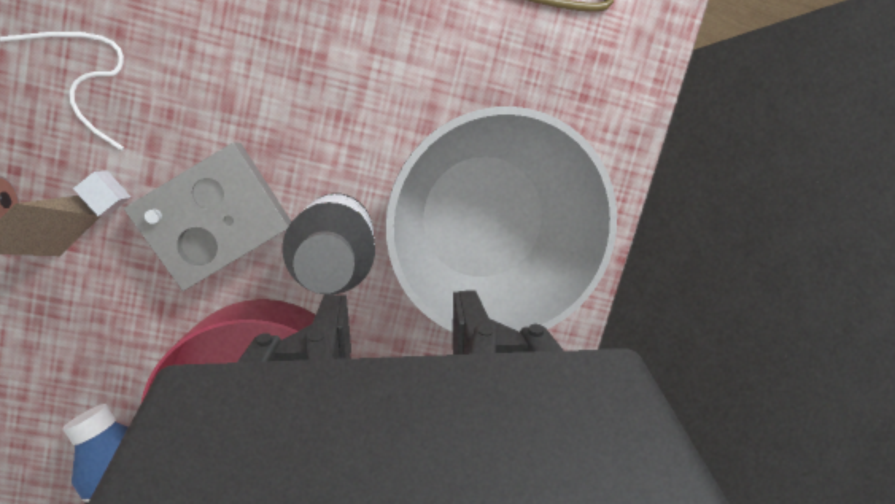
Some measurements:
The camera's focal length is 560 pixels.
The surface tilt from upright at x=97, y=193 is 89°.
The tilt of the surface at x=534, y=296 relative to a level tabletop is 67°.
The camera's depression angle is 77°.
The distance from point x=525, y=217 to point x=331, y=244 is 196 mm.
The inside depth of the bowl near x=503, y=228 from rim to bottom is 63 mm.
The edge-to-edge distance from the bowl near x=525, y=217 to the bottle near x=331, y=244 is 8 mm.
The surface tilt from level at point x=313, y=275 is 0°.
